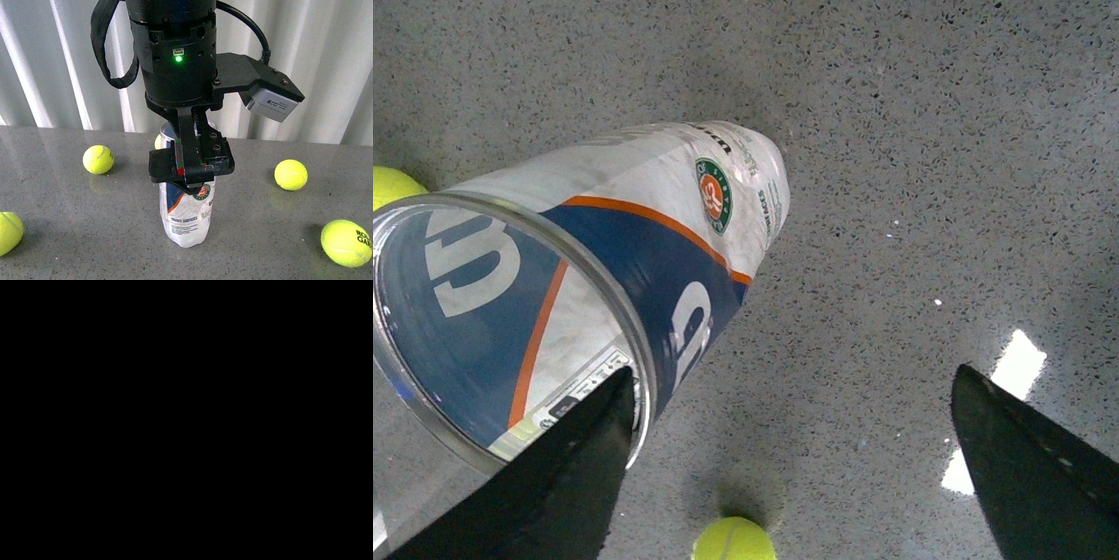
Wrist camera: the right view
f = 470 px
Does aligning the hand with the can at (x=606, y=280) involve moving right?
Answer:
nope
